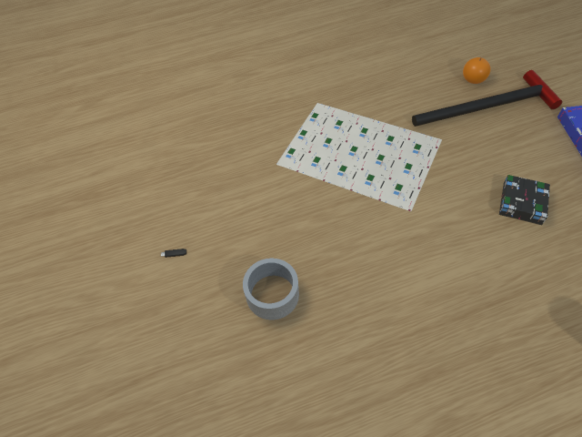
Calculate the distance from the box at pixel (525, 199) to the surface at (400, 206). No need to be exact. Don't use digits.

Twenty-three centimetres.

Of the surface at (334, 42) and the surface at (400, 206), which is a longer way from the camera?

The surface at (334, 42).

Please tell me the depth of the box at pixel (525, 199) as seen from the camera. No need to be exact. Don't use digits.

Eighty-six centimetres.

